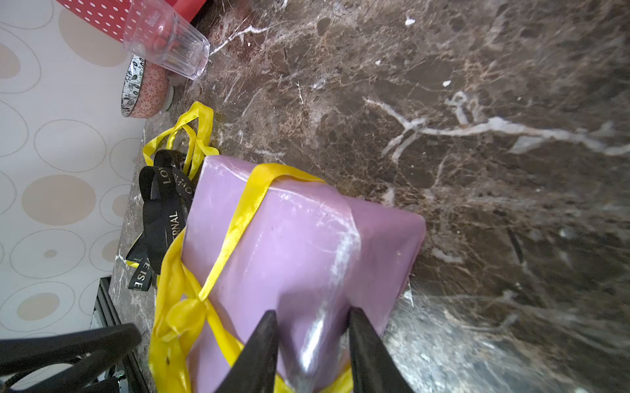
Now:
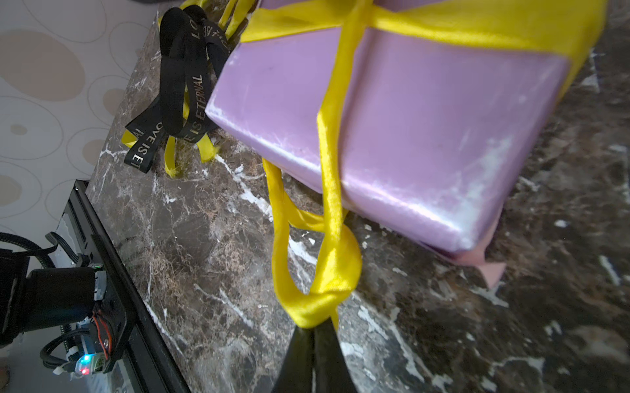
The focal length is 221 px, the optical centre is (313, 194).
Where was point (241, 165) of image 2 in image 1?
hidden
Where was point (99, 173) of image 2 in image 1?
[116, 276]
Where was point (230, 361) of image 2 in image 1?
out of view
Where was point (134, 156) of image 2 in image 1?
[135, 283]
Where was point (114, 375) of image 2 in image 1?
out of view
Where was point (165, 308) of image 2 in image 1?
out of view
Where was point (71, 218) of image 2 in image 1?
[100, 315]
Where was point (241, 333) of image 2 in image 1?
out of view
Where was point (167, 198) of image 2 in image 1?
hidden
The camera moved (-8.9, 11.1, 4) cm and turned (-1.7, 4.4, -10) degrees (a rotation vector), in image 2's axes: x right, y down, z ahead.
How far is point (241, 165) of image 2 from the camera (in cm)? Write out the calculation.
In image 1: hidden, so can't triangulate
Depth by eye ≈ 21.3 cm
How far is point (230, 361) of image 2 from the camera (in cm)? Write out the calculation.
In image 1: out of view, so can't triangulate
Depth by eye ≈ 17.5 cm
